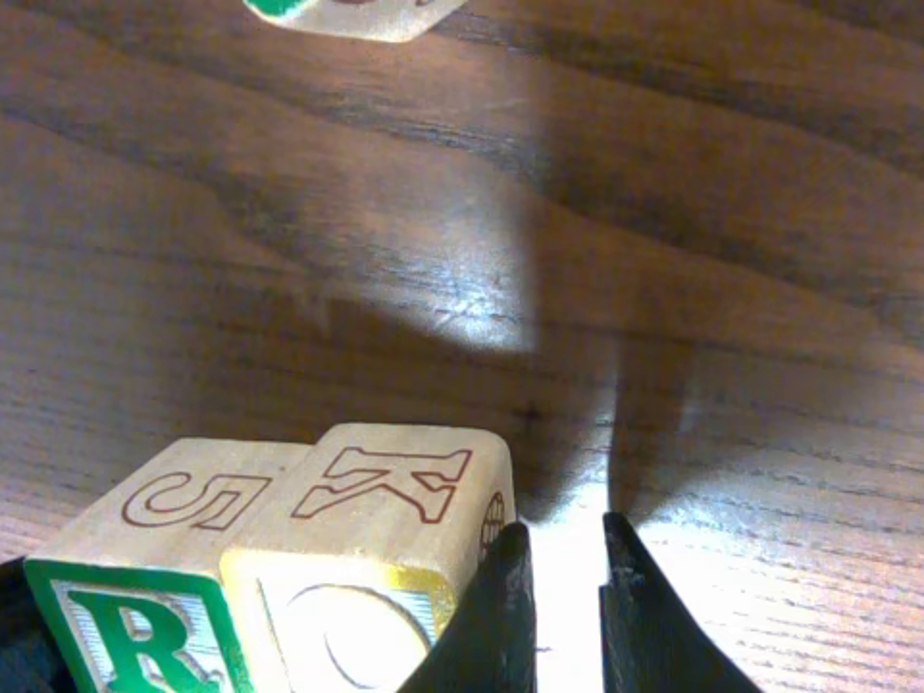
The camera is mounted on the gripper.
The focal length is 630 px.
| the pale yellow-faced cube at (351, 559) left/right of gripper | Left |
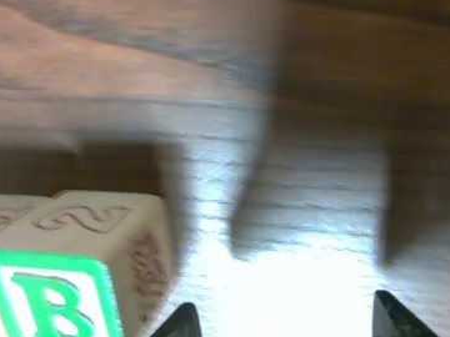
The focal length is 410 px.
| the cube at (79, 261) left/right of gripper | Left |
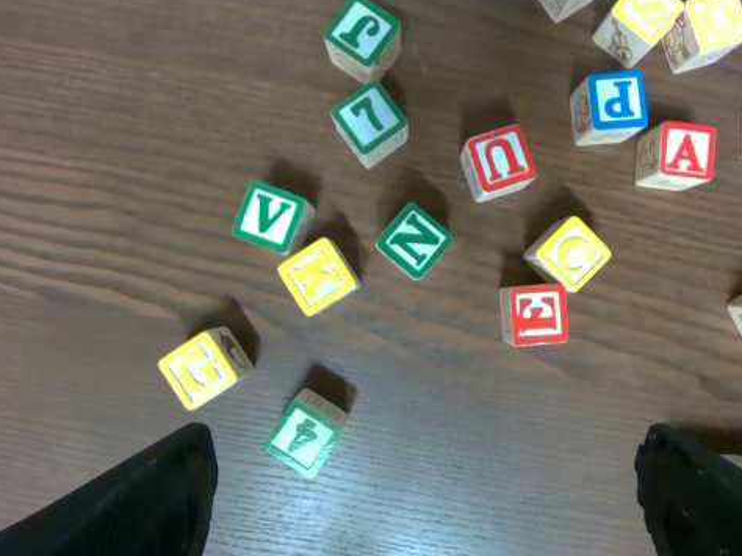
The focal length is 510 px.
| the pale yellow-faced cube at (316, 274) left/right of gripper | Left |
